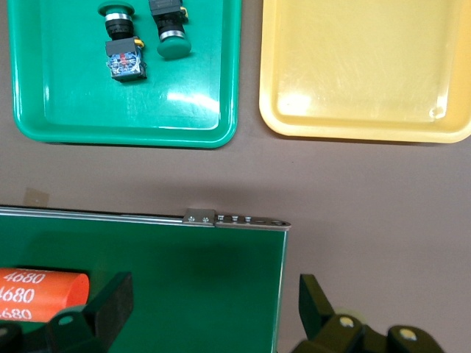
Which way is the orange cylinder from the hand, and how far along each of the hand's axes? (Unit: mm) Count left and up and forward as positive.

(184, -64, 101)

Along the approach vector, what's the offset from the TCP to the shallow yellow plastic tray at 358,69? (Unit: mm)

203

how far r the fingers from the green tray at 68,99
(Unit: mm)

305

